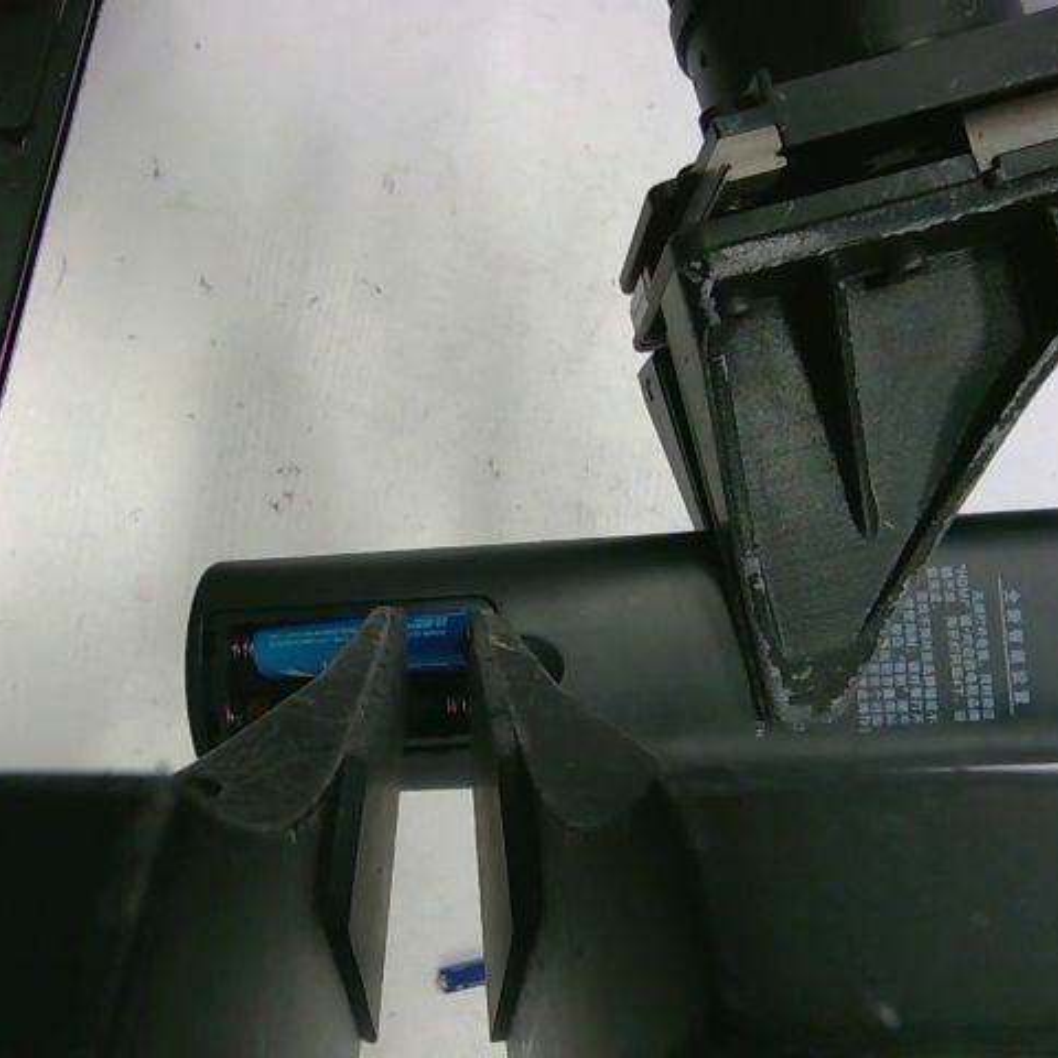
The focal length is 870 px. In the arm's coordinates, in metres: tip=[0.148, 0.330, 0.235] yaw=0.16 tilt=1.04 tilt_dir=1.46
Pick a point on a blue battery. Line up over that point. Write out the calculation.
Blue battery: pixel (287, 651)
Where the gripper would land: (425, 635)
Error right in the image ≈ -0.021 m
Error up in the image ≈ -0.003 m
Image right, in the arm's axes = (cos(yaw), sin(yaw)) = (cos(0.16), sin(0.16)) = (0.987, 0.159)
Image up, in the arm's axes = (-sin(yaw), cos(yaw)) = (-0.159, 0.987)
Move = error right · image right + error up · image up = -0.021 · (0.987, 0.159) + (-0.003) · (-0.159, 0.987) = (-0.020, -0.006) m
Target = tip + move = (0.148, 0.330) + (-0.020, -0.006) = (0.128, 0.324) m
Distance to move = √((-0.020)² + (-0.006)²) = 0.021 m
Lined up before the move (within 0.02 m)? 0.021 ≥ 0.02, so no
